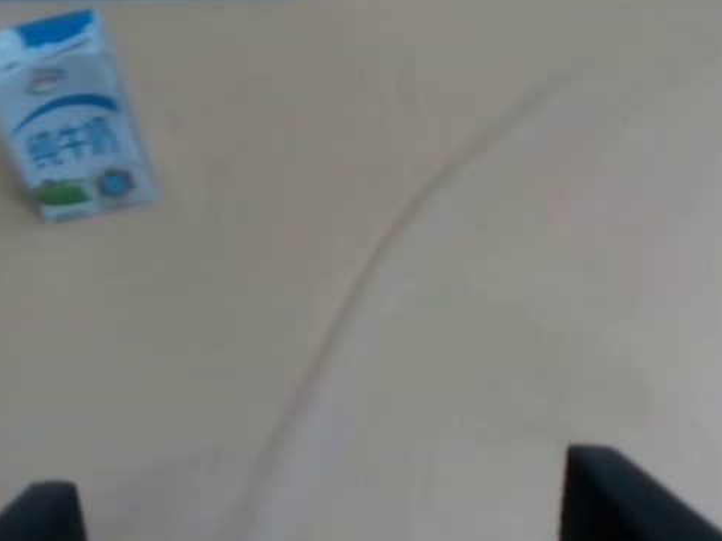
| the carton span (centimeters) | 10.7 |
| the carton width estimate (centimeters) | 6.6 |
